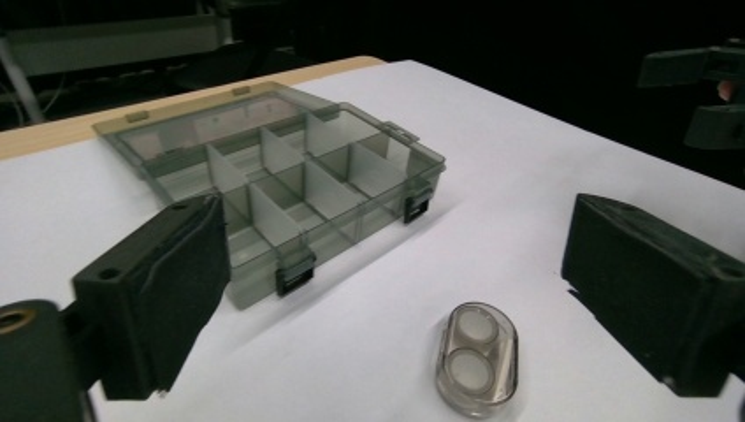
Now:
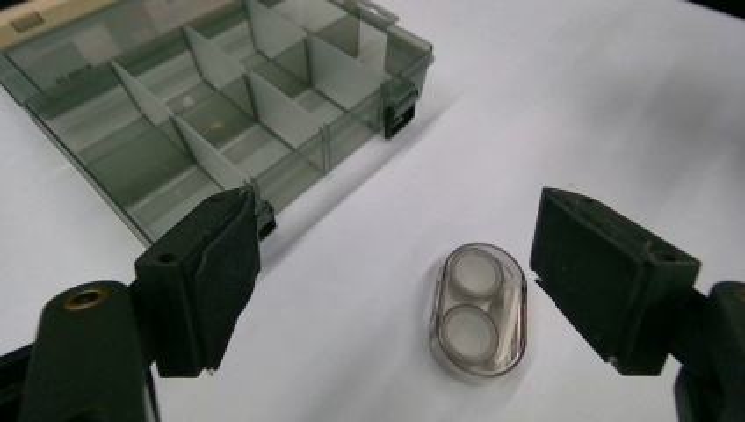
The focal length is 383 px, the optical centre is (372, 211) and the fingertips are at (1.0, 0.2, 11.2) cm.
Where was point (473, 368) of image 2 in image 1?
[473, 397]
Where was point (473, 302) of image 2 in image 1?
[474, 346]
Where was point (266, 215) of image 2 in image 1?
[310, 262]
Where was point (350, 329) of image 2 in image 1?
[368, 364]
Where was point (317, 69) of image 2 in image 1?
[354, 167]
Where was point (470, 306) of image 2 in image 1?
[471, 350]
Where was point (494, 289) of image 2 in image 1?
[491, 338]
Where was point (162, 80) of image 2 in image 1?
[238, 162]
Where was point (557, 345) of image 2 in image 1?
[546, 397]
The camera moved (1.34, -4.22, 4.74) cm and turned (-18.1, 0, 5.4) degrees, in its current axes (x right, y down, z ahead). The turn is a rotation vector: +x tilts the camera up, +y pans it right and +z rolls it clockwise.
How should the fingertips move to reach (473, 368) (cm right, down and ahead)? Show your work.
Match in image 1: (473, 397)
Lens distortion: small
With the camera's turn undone = (473, 397) rotated by (18.1, 0, -5.4) degrees = (474, 255)
Parallax in y = 255 - 368 = -113 px
Pixels from centre = 255 - 211 = 44 px
Depth = (focal length * move down - pixels from centre * move ahead) / parallax = (383 * (-4.22) - 44 * 4.74) / (-113) = (-1616.26 - 208.56) / (-113) = -1824.82 / (-113) = 16.1 cm
Right of the camera = (x - centre x) * depth / focal length = (473 - 372) * 16.1 / 383 = 4.2 cm
Down from the camera = (y - centre y) * depth / focal length = (368 - 211) * 16.1 / 383 = 6.6 cm
Offset = (right, down, depth) - fingertips = (4.2, 6.6, 16.1) - (1.0, 0.2, 11.2) = (3.2, 6.4, 4.9) cm
Between the fingers? no
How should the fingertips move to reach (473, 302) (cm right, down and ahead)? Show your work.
Match in image 1: (474, 346)
Lens distortion: small
With the camera's turn undone = (474, 346) rotated by (18.1, 0, -5.4) degrees = (475, 211)
Parallax in y = 211 - 302 = -91 px
Pixels from centre = 211 - 211 = 0 px
Depth = (focal length * move down - pixels from centre * move ahead) / parallax = (383 * (-4.22) - 0 * 4.74) / (-91) = (-1616.26 - 0) / (-91) = -1616.26 / (-91) = 17.8 cm
Right of the camera = (x - centre x) * depth / focal length = (473 - 372) * 17.8 / 383 = 4.7 cm
Down from the camera = (y - centre y) * depth / focal length = (302 - 211) * 17.8 / 383 = 4.2 cm
Offset = (right, down, depth) - fingertips = (4.7, 4.2, 17.8) - (1.0, 0.2, 11.2) = (3.7, 4.0, 6.6) cm
Between the fingers? no
